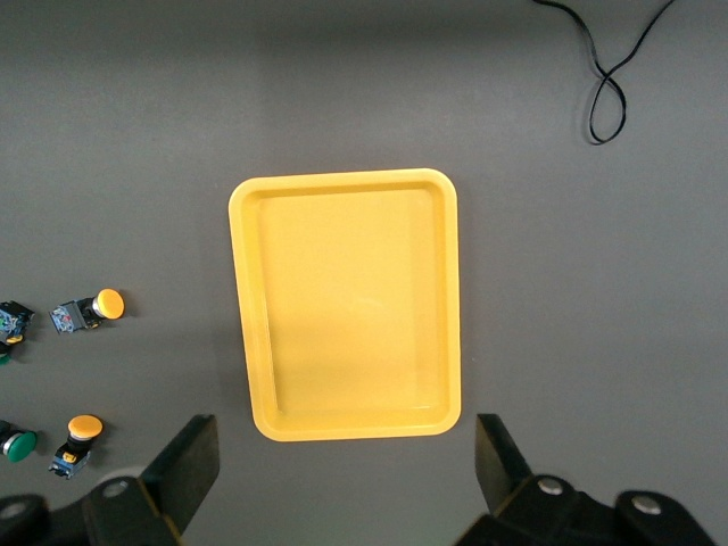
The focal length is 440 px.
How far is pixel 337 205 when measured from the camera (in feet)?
1.756

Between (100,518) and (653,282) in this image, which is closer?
(100,518)

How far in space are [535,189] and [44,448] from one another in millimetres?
747

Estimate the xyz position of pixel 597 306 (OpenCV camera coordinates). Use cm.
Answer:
(29.3, 4.0, 55.5)

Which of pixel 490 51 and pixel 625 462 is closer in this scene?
pixel 490 51

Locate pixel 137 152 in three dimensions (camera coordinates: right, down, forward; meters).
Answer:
(-0.280, -0.148, 0.532)

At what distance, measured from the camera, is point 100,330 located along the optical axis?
22.70 inches

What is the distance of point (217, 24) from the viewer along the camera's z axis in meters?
0.504

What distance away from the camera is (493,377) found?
575mm

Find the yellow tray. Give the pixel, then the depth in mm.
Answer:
(245, 286), 528 mm

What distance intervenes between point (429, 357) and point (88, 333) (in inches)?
17.76

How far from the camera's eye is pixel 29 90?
0.522 m

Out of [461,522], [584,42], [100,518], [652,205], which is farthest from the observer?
[461,522]

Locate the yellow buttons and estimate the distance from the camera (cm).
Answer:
(77,433), 57.1 cm

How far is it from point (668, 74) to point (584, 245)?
21.3cm

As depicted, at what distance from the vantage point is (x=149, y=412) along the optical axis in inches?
23.53

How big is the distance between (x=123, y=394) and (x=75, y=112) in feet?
1.199

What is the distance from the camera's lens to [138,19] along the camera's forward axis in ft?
1.657

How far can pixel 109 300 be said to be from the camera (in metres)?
0.546
